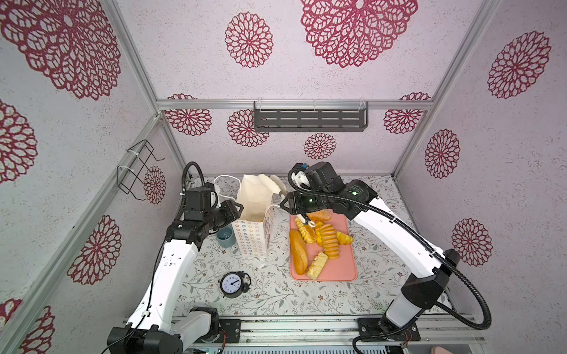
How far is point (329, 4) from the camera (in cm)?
71.0
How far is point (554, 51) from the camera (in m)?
0.552
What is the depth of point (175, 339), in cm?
42.3
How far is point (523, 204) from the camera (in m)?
0.622
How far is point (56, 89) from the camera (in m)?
0.545
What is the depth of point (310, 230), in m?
0.967
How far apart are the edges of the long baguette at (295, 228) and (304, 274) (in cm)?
19.3
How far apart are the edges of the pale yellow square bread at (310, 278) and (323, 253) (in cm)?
11.1
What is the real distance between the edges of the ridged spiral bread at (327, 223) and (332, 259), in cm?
14.5
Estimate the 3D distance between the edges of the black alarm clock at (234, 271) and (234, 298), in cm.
9.2
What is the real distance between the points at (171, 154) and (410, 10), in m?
1.136
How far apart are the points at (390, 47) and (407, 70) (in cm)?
12.4
